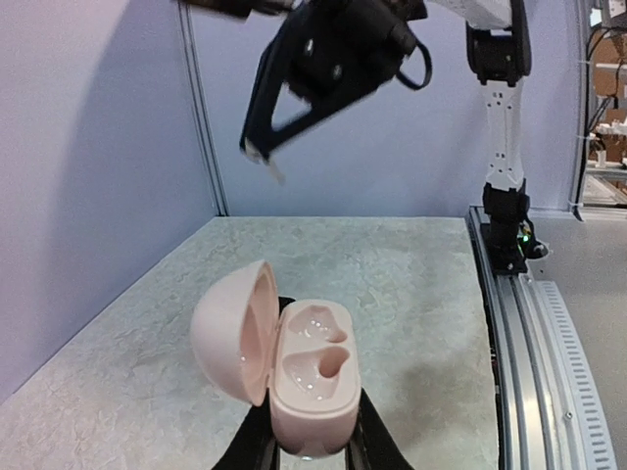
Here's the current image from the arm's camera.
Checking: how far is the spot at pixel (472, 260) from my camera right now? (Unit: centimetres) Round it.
58 centimetres

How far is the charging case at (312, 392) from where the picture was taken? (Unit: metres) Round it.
0.07 metres

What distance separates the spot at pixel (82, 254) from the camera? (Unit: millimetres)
566 millimetres

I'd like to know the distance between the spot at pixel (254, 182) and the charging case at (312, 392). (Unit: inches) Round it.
37 inches

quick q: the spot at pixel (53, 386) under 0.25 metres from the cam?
no

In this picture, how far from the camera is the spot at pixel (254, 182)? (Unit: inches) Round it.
38 inches

